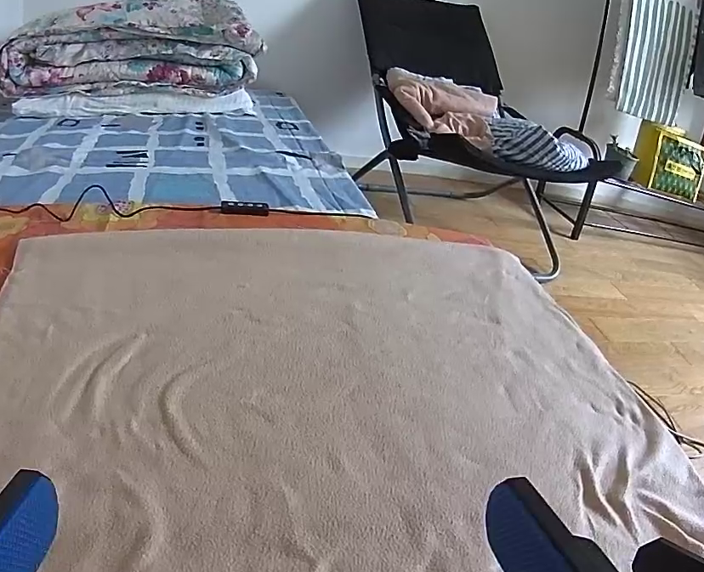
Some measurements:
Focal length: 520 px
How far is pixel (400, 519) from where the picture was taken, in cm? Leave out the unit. 31.7
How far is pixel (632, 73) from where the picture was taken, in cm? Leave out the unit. 163.8
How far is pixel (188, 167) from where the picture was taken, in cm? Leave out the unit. 89.4
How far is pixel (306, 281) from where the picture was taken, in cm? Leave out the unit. 55.0
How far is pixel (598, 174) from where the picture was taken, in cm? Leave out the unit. 123.3
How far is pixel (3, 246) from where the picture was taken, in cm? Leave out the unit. 52.2
